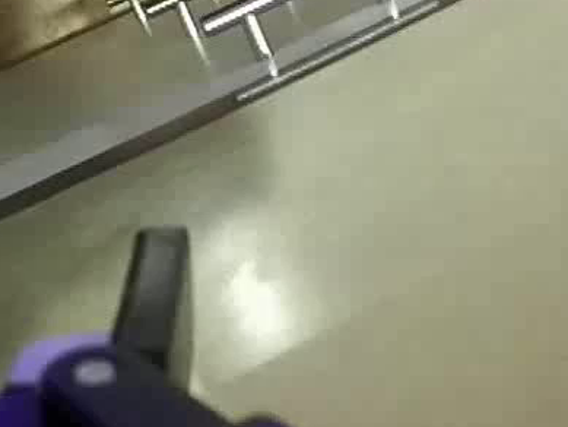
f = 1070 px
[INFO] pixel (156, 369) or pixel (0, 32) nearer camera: Pixel (156, 369).
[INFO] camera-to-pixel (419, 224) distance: 19.3 in.
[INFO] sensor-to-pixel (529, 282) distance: 20.1 in.
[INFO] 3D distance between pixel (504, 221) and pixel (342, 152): 3.4 in.
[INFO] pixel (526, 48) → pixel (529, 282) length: 4.4 in.
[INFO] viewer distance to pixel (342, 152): 18.8 in.
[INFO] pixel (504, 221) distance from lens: 19.8 in.
